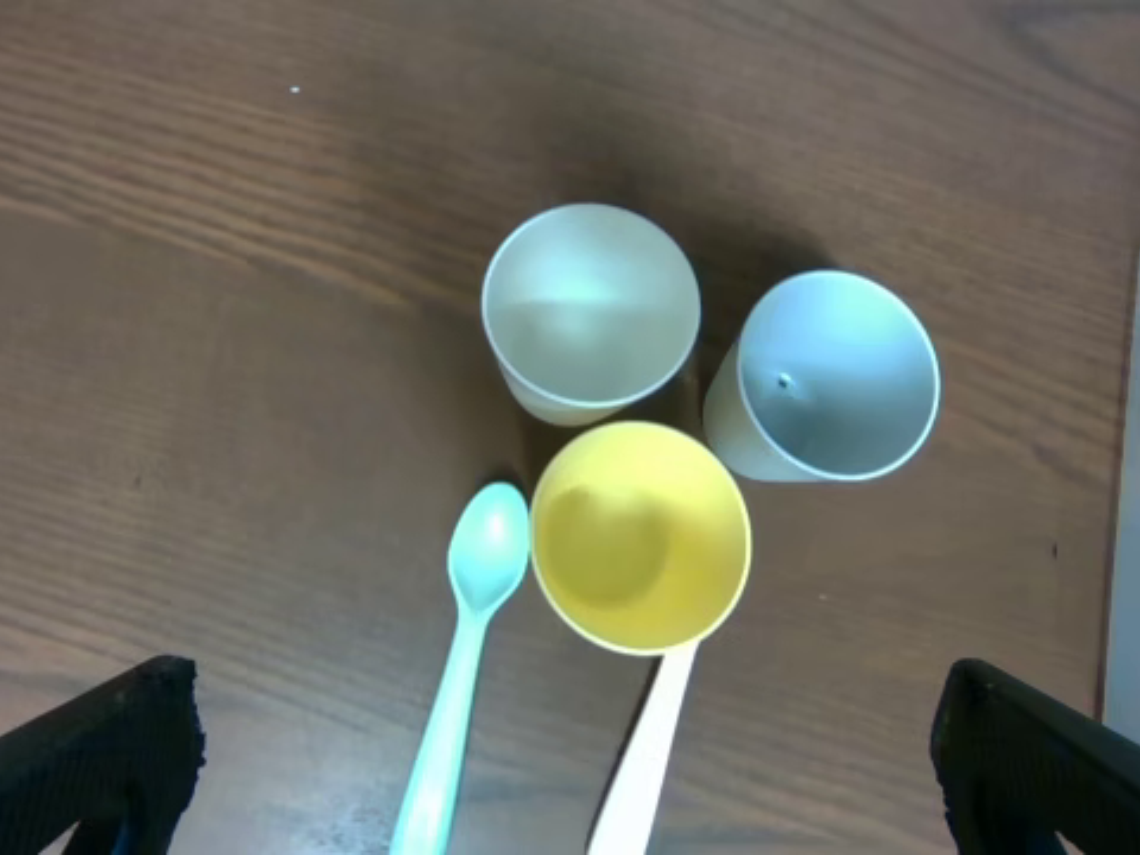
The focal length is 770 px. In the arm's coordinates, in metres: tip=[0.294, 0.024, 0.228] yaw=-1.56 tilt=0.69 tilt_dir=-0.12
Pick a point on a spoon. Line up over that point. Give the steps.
Spoon: at (490, 542)
Where the gripper would land: (490, 636)
Error right in the image ≈ -0.002 m
Error up in the image ≈ 0.039 m
Image right, in the arm's axes = (cos(yaw), sin(yaw)) = (cos(-1.56), sin(-1.56)) = (0.011, -1.000)
Image up, in the arm's axes = (-sin(yaw), cos(yaw)) = (1.000, 0.011)
Move = error right * image right + error up * image up = -0.002 * (0.011, -1.000) + 0.039 * (1.000, 0.011) = (0.039, 0.002) m
New position = tip + move = (0.294, 0.024) + (0.039, 0.002) = (0.333, 0.026) m
Distance to move = sqrt(0.039^2 + 0.002^2) = 0.039 m
Lined up already (within 0.02 m)? 0.039 >= 0.02, so no
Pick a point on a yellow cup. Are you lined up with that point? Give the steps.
Yellow cup: at (637, 507)
Where the gripper would land: (490, 636)
Error right in the image ≈ 0.062 m
Error up in the image ≈ 0.055 m
Image right, in the arm's axes = (cos(yaw), sin(yaw)) = (cos(-1.56), sin(-1.56)) = (0.011, -1.000)
Image up, in the arm's axes = (-sin(yaw), cos(yaw)) = (1.000, 0.011)
Move = error right * image right + error up * image up = 0.062 * (0.011, -1.000) + 0.055 * (1.000, 0.011) = (0.056, -0.061) m
New position = tip + move = (0.294, 0.024) + (0.056, -0.061) = (0.350, -0.037) m
Distance to move = sqrt(0.056^2 + (-0.061)^2) = 0.083 m
Lined up (within 0.02 m)? 0.083 >= 0.02, so no
